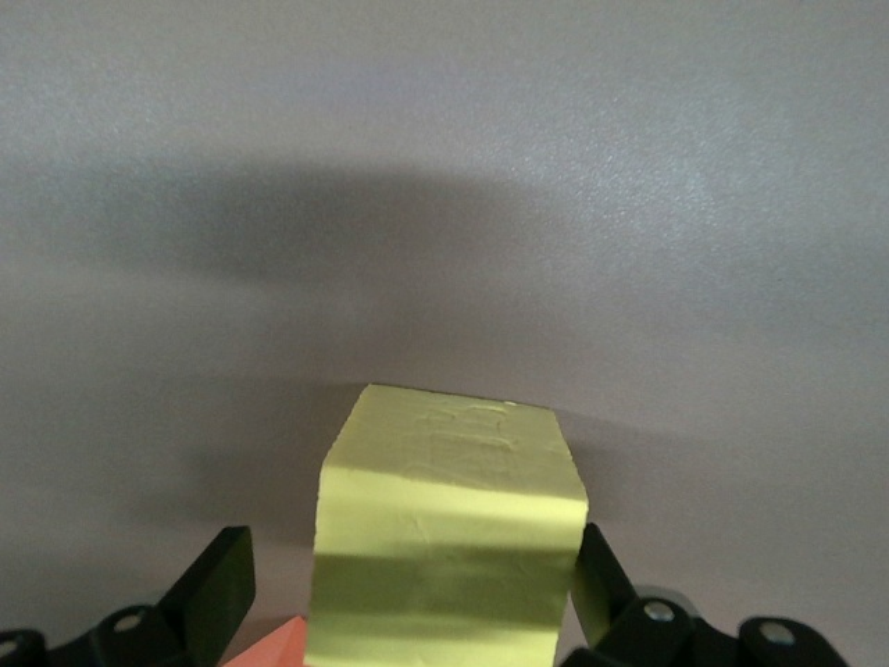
How far should you strafe to line up with the yellow block? (Unit: millimetres)
Maybe 11mm to the right.

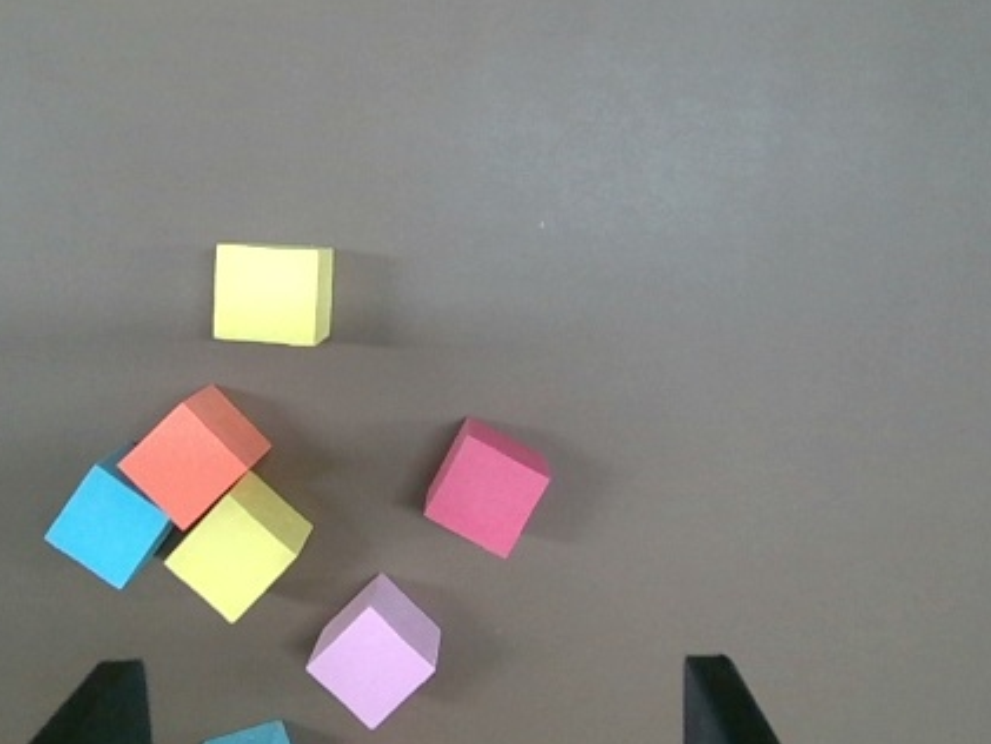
How far should you strafe to line up with the matte pink block at pixel (490, 481)? (Unit: millimetres)
Maybe 22mm to the right.

